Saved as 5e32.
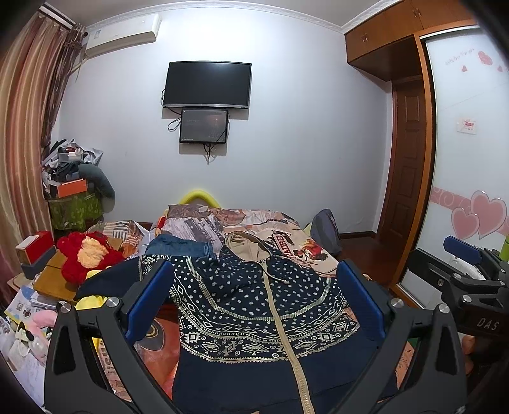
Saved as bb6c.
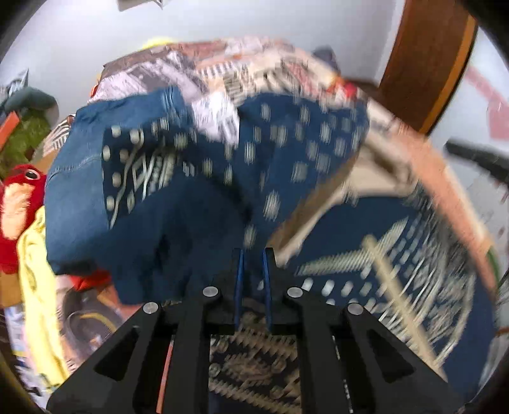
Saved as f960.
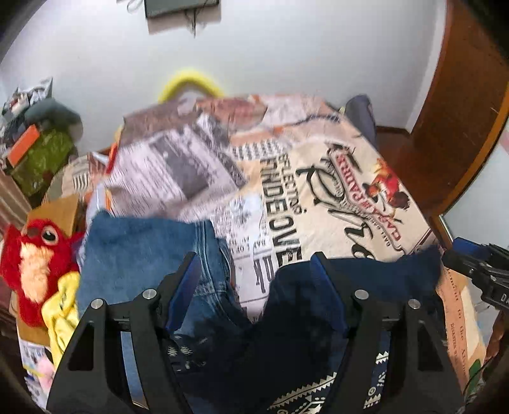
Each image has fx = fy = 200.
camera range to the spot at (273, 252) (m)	0.30
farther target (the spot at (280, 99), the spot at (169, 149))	spot at (280, 99)
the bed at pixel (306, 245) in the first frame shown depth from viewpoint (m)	0.87
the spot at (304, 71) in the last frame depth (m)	1.04
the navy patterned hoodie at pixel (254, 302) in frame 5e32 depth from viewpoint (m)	0.46
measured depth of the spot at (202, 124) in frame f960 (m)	0.45
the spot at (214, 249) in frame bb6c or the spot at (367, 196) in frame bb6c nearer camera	spot at (214, 249) in frame bb6c
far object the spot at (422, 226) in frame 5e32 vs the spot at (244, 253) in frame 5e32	spot at (422, 226) in frame 5e32
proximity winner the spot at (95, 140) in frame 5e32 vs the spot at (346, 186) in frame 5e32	spot at (95, 140) in frame 5e32
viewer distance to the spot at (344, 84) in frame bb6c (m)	0.46
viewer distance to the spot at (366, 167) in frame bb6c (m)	0.23
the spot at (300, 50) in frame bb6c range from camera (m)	0.53
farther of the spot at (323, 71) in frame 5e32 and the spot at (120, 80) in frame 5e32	spot at (323, 71) in frame 5e32
